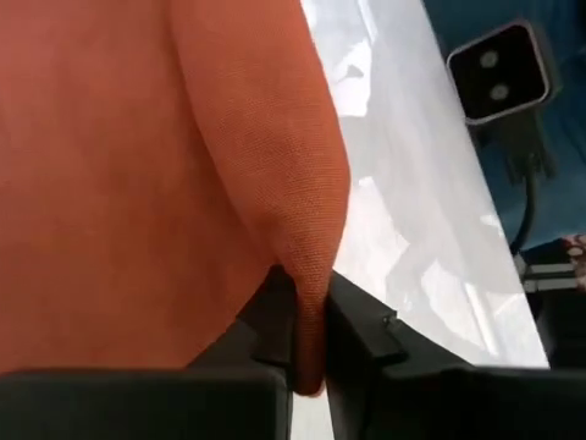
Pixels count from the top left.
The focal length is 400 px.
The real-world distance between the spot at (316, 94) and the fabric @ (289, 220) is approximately 3.6 centimeters.
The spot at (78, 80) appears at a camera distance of 10.8 centimeters.
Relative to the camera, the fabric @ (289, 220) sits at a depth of 9.8 centimeters.
